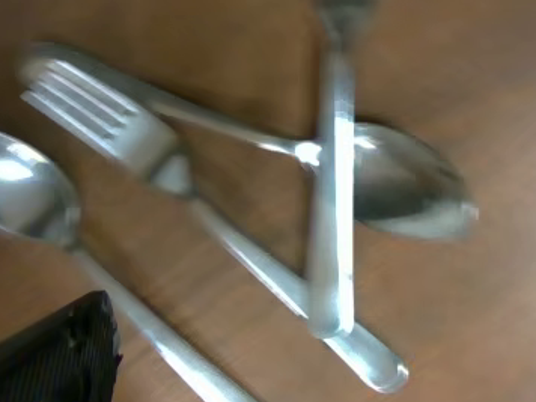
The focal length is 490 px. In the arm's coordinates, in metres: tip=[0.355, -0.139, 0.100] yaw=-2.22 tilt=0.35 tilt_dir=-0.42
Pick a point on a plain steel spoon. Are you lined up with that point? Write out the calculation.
Plain steel spoon: at (411, 196)
Spot straight below the gripper: (361, 207)
Offset right in the image: about 0.020 m
Offset up in the image: about 0.007 m
Image right, in the arm's axes = (cos(yaw), sin(yaw)) = (cos(-2.22), sin(-2.22)) = (-0.605, -0.797)
Image up, in the arm's axes = (-sin(yaw), cos(yaw)) = (0.797, -0.605)
Move = offset right * image right + offset up * image up = 0.020 * (-0.605, -0.797) + 0.007 * (0.797, -0.605) = (-0.007, -0.020) m
New position = tip + move = (0.355, -0.139) + (-0.007, -0.020) = (0.348, -0.159) m
Distance to move = sqrt((-0.007)^2 + (-0.020)^2) = 0.021 m
Lined up (within 0.02 m)? 0.021 >= 0.02, so no
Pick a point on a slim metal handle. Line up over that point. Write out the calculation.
Slim metal handle: at (214, 387)
Spot straight below the gripper: (361, 207)
Offset right in the image: about -0.065 m
Offset up in the image: about -0.087 m
Image right, in the arm's axes = (cos(yaw), sin(yaw)) = (cos(-2.22), sin(-2.22)) = (-0.605, -0.797)
Image up, in the arm's axes = (-sin(yaw), cos(yaw)) = (0.797, -0.605)
Move = offset right * image right + offset up * image up = -0.065 * (-0.605, -0.797) + (-0.087) * (0.797, -0.605) = (-0.030, 0.104) m
New position = tip + move = (0.355, -0.139) + (-0.030, 0.104) = (0.325, -0.035) m
Distance to move = sqrt((-0.030)^2 + 0.104^2) = 0.108 m
Already lined up (within 0.02 m)? 0.108 >= 0.02, so no
